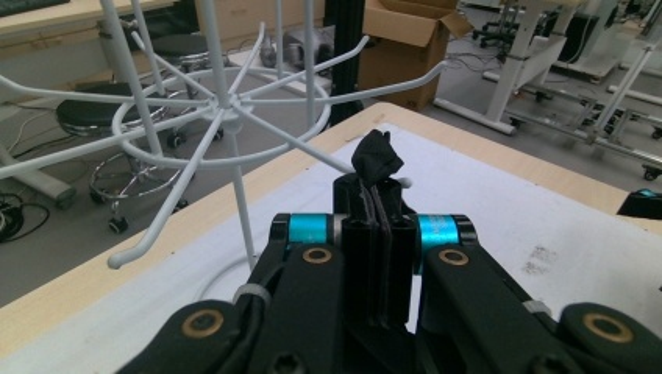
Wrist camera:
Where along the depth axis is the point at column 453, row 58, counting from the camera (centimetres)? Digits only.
295.0
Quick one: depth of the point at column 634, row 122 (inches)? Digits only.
84.8
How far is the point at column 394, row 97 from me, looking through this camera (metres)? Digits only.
2.147
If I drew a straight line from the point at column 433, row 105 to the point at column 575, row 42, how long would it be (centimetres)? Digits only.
154.8
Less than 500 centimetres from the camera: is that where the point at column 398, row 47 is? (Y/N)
Y.
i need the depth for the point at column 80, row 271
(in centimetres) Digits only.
34.2
